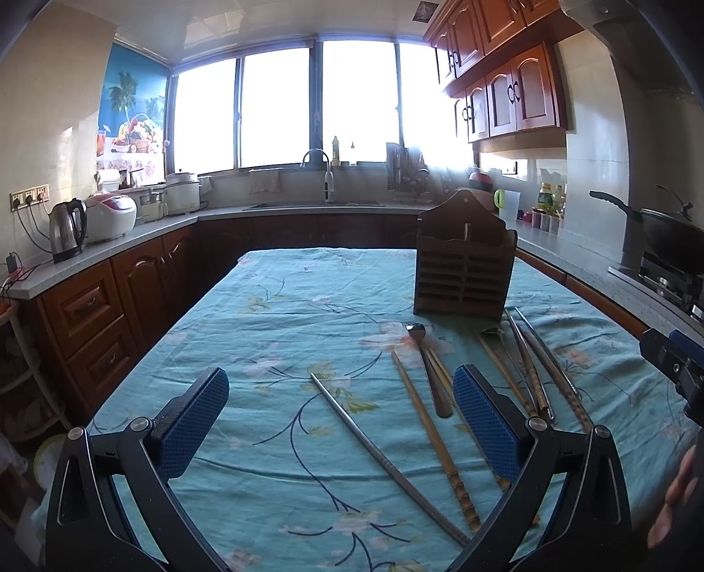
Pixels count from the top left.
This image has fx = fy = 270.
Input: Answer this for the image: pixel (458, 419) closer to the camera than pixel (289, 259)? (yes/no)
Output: Yes
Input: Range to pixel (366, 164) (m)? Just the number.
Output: 1.84
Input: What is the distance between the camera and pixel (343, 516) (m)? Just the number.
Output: 0.13
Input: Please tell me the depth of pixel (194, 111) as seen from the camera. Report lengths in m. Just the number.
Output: 1.76
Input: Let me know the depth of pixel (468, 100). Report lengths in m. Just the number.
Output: 1.35
